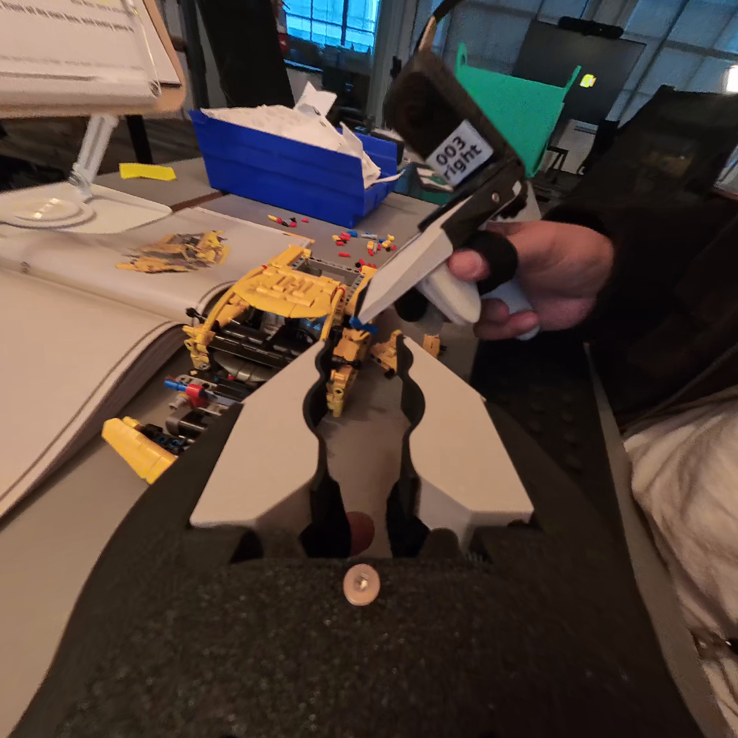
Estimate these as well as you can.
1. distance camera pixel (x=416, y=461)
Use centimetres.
approximately 7.5 cm
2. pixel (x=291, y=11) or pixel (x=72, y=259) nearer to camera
pixel (x=72, y=259)
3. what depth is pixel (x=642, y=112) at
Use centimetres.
approximately 104.9 cm
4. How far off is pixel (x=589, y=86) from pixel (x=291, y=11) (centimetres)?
approximately 469.7 cm
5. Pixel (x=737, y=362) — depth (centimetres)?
approximately 19.3 cm
